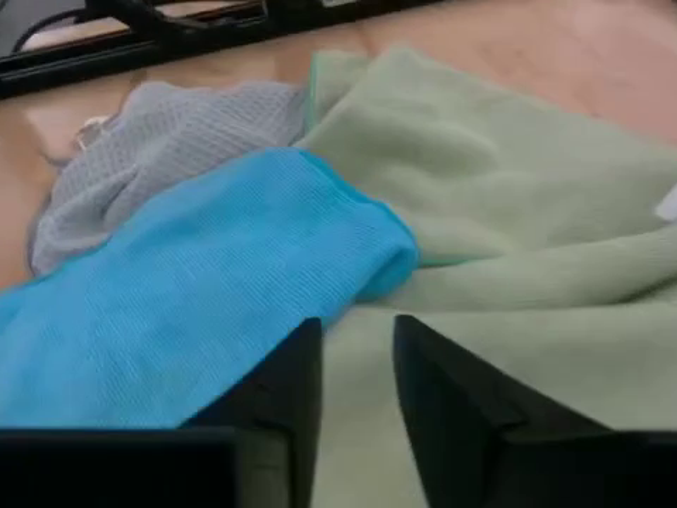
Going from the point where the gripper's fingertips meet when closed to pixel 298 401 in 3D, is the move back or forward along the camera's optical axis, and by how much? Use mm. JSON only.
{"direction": "back", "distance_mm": 44}

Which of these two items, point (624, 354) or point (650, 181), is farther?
point (650, 181)

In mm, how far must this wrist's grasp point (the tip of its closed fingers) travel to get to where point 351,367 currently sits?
83

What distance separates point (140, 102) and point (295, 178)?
0.21m

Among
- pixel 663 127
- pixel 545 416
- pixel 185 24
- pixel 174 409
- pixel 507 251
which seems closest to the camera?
pixel 545 416

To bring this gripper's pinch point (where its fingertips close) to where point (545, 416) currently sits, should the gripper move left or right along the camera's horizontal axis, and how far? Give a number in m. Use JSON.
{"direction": "right", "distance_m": 0.024}

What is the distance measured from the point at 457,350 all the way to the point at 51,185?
39.3 cm

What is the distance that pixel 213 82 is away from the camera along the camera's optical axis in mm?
457

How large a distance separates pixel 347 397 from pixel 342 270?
5.4 centimetres

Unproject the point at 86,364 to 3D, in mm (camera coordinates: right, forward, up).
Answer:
(-119, 208, -52)

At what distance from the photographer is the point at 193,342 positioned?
203 millimetres

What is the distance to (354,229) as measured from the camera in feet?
0.72

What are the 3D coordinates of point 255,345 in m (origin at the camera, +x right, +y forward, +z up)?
(-0.036, 0.195, -0.039)

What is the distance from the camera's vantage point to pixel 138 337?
0.21 metres

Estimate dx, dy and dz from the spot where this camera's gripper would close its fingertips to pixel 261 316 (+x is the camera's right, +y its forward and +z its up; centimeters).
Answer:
(-3.8, 9.1, -0.9)

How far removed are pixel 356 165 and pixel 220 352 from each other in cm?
14.5

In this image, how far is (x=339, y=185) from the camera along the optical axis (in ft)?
0.79

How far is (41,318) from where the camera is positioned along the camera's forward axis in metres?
0.23

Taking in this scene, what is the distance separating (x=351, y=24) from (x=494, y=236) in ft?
1.14

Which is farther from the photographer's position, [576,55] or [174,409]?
[576,55]

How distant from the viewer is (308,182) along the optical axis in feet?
0.80

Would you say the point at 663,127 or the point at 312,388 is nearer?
the point at 312,388

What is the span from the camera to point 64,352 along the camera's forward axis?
214 mm

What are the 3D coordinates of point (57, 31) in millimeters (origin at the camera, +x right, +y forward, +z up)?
(-361, 563, 286)

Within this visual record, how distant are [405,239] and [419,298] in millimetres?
32

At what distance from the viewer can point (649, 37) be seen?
0.42m

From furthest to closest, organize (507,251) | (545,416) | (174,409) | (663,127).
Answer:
(663,127)
(507,251)
(174,409)
(545,416)
